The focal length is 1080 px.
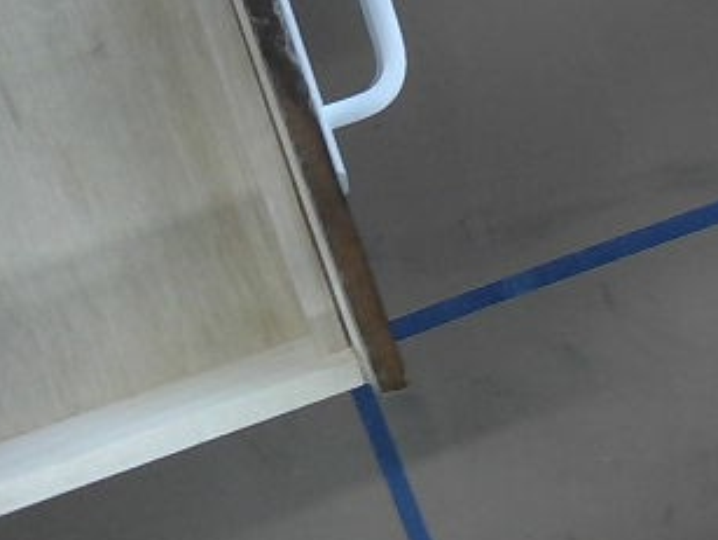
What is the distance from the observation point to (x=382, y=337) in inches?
12.26

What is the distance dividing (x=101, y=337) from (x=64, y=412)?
2.8 cm

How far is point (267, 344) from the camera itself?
1.230ft

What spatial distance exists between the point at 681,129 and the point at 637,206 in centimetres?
4.0

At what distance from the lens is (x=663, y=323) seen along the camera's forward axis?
1.608 feet

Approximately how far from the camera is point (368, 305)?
309 millimetres

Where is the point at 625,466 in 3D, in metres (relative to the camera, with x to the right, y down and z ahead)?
(0.125, 0.092, 0.502)

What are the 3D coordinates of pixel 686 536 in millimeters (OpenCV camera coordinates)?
(156, 128, 509)

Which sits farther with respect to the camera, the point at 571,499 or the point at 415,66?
the point at 571,499

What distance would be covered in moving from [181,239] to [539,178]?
18.1 centimetres

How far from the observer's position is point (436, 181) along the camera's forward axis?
18.76 inches

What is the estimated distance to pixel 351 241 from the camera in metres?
0.305

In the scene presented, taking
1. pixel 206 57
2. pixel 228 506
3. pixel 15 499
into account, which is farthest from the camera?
pixel 228 506

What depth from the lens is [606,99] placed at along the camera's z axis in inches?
18.56

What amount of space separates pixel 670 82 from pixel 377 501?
23.2 centimetres

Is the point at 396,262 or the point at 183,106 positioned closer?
the point at 183,106

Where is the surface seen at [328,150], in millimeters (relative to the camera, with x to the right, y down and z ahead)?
(-8, -33, 301)

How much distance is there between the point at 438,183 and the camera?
47.7cm

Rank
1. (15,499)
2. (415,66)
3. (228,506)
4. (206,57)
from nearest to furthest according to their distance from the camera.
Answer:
(15,499) < (206,57) < (415,66) < (228,506)

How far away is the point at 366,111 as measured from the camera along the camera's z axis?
0.330m

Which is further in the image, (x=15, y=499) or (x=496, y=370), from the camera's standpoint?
(x=496, y=370)

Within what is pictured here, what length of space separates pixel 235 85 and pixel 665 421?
0.280m

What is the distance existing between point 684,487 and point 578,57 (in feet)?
0.683
